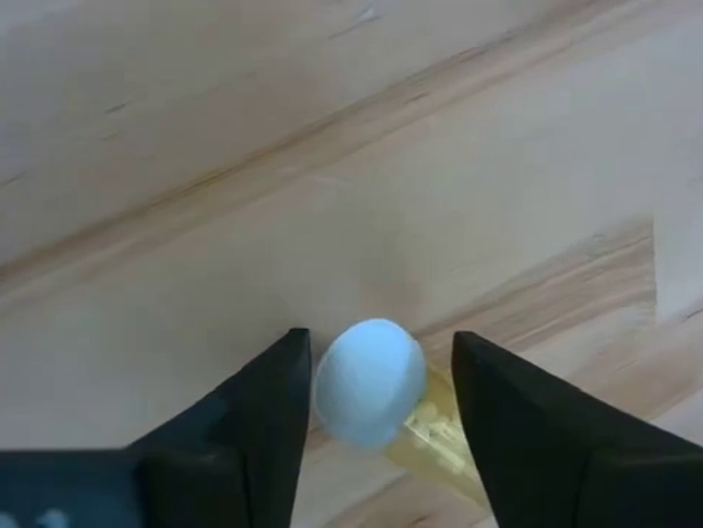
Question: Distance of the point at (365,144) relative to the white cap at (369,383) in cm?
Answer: 5.3 cm

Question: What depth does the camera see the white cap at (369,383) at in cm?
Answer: 10.8 cm

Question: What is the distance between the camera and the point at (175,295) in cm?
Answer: 9.0 cm

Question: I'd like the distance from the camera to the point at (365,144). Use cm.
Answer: 9.1 cm

